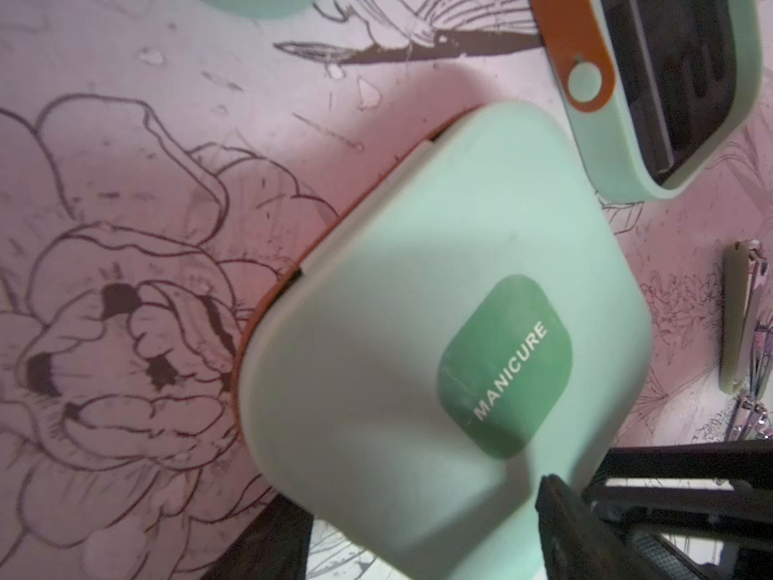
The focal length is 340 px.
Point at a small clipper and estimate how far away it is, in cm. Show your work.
Pixel: (744, 261)
Endpoints: (741, 388), (746, 241)
Size in pixels = √((746 - 741)² + (388 - 241)²) = 147 px
Actual size ≈ 8.8 cm
Distance = focal length · actual size / size in pixels = 340 · 8.8 / 147 = 20.4 cm
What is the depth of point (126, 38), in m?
0.068
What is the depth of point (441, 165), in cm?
7.7
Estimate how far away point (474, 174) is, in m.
0.081
